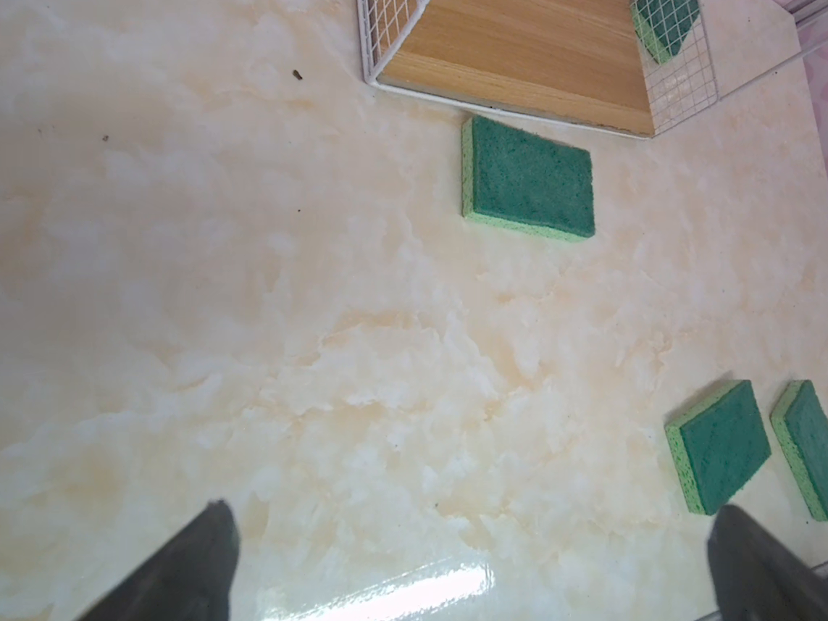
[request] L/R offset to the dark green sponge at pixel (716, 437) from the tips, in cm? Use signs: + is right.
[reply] 21.1
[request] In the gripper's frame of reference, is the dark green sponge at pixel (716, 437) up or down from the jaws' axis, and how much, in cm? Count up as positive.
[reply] -23.6
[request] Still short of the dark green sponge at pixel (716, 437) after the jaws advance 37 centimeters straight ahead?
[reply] no
